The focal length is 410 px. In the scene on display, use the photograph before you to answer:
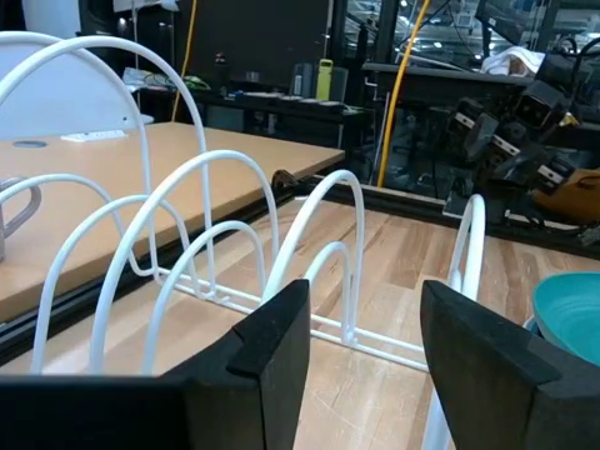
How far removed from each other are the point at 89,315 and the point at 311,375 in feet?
0.75

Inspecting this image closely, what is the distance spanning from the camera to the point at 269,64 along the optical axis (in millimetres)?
2479

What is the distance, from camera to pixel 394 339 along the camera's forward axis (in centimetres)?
40.0

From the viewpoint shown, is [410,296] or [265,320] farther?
[410,296]

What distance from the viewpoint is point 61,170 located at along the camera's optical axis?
0.84 meters

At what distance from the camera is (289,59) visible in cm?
250.1

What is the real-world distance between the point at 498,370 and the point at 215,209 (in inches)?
26.26

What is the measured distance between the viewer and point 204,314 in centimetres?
41.9

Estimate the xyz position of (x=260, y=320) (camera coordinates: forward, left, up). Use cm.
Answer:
(8.0, 0.8, -1.9)

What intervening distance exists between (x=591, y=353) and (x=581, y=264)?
31.5cm

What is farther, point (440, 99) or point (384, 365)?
point (440, 99)

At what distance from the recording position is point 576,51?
0.56m

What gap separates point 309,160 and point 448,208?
0.52 m

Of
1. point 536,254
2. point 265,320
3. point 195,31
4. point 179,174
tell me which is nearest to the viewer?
point 265,320

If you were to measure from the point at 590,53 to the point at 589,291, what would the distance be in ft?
1.20

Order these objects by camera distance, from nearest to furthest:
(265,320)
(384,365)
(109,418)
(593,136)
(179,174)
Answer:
(109,418), (265,320), (179,174), (384,365), (593,136)

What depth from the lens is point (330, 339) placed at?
1.280 feet

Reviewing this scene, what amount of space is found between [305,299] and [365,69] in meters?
1.06

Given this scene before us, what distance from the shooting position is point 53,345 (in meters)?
0.36

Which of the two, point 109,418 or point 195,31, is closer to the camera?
point 109,418

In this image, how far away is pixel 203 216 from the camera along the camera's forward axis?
0.67 meters

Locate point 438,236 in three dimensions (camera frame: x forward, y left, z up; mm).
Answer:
(674, -234, -20)

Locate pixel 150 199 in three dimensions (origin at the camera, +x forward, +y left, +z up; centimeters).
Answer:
(18.1, 6.5, 1.1)
